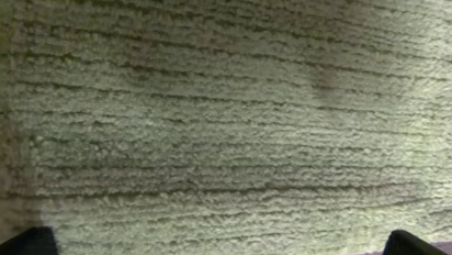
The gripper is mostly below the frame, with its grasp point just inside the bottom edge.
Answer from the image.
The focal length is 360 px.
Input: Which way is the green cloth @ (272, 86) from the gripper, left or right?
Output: right
